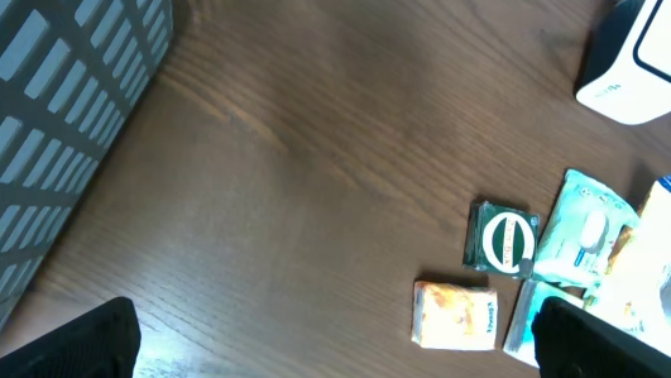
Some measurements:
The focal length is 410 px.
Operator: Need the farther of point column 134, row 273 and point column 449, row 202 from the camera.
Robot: Point column 449, row 202.
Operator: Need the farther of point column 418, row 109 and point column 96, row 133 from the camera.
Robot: Point column 418, row 109.
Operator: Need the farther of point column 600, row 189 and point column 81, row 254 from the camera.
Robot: Point column 600, row 189.
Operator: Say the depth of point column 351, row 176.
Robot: Approx. 38.2 centimeters.
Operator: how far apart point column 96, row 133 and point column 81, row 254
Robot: Approx. 10.6 centimeters.
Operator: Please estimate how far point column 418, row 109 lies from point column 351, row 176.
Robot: Approx. 9.8 centimeters.
